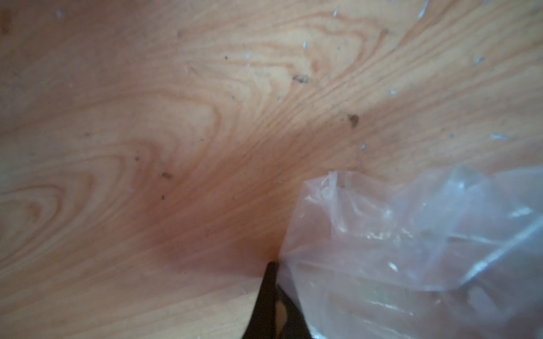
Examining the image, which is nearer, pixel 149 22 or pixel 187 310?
pixel 149 22

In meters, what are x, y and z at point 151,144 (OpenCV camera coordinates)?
(-0.052, -0.008, 0.080)

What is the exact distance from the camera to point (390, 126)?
0.076 metres

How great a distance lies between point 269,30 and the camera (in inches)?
2.75

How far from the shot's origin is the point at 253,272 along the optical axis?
0.304 feet

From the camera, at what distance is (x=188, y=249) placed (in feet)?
0.298

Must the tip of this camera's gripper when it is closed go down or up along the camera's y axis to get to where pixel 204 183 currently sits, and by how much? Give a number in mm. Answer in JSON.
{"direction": "up", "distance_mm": 42}

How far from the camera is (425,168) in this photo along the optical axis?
79 millimetres

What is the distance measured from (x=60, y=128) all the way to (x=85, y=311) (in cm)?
9.1

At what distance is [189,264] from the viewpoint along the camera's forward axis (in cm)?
9.3

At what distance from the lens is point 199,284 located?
0.095 metres

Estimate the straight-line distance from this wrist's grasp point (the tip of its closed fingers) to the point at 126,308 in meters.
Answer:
0.082

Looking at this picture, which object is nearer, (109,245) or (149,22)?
(149,22)

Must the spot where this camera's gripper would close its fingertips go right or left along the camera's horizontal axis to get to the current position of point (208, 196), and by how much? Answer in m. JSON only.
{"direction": "left", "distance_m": 0.030}

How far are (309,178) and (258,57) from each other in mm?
49

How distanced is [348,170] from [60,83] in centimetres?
12.1

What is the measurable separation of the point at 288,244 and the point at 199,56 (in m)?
0.083

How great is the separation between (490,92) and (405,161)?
1.49 inches

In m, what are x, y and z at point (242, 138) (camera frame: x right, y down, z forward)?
(-0.013, -0.010, 0.079)

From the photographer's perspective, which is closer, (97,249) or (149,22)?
(149,22)

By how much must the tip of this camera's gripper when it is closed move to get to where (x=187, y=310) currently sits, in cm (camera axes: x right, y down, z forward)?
(-4.6, 2.1, 0.4)

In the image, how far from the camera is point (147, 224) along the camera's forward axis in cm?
8.9

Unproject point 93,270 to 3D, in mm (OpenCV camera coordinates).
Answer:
(-91, 50, 96)

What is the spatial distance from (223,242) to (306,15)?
3.71 inches

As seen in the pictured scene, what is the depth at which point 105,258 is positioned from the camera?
0.094 metres
